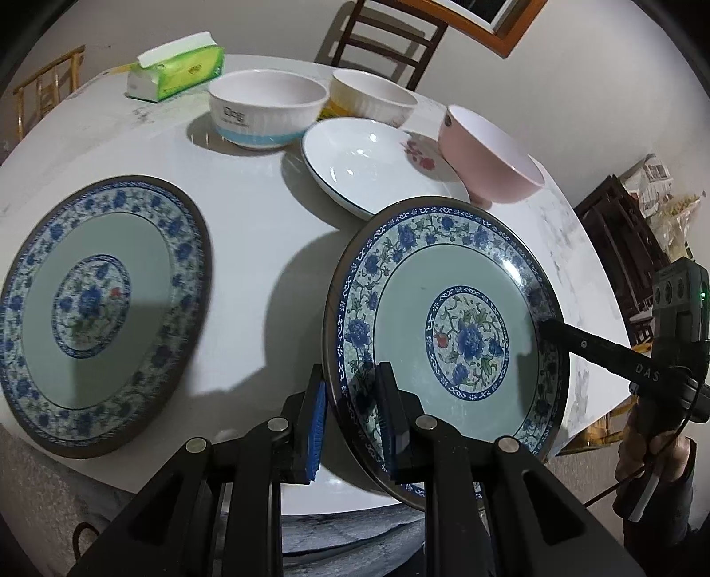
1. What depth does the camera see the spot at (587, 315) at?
around 31.2 cm
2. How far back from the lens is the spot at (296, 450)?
around 7.0 cm
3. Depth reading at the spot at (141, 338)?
around 11.9 cm
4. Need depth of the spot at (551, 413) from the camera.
around 14.9 cm
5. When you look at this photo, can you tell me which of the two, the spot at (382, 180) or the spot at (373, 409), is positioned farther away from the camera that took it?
the spot at (382, 180)
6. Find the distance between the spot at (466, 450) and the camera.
around 6.3 cm
